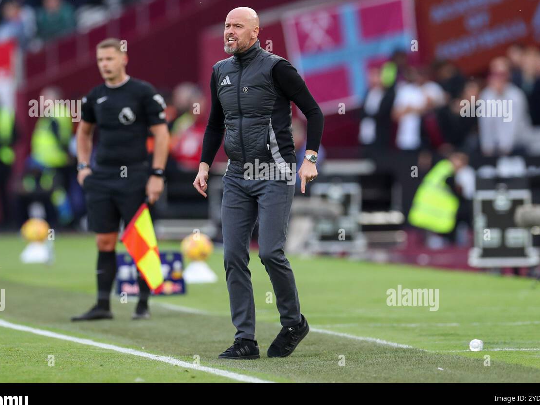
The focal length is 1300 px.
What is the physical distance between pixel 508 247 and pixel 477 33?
1029 cm

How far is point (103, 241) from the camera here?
39.9 ft

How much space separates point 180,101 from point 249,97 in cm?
1500

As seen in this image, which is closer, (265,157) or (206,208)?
(265,157)

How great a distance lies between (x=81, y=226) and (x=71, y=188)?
36.6 inches

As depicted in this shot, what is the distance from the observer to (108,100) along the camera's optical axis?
11.9m

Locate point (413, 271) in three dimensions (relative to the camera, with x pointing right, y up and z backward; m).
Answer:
(1.93, -0.93, -17.52)

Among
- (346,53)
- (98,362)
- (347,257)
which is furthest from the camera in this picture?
(346,53)

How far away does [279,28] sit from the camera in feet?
86.5

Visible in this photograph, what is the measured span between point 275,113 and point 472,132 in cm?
1405

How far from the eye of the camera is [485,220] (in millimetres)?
16971

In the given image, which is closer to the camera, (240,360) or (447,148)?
(240,360)

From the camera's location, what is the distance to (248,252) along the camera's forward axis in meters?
9.32

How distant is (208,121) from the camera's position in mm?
9622

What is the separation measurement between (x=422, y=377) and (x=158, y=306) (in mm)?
5689

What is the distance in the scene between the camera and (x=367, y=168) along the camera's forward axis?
22669 mm

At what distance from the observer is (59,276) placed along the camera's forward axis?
17.1m

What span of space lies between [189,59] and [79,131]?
16.9m

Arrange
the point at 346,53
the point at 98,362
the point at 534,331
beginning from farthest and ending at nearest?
the point at 346,53 → the point at 534,331 → the point at 98,362

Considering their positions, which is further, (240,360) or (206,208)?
(206,208)

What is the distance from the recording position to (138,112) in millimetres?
11933

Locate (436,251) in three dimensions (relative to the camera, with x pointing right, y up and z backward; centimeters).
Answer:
(273, -80, -2132)

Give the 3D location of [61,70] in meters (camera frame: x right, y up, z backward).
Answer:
(-4.59, 2.91, -28.59)
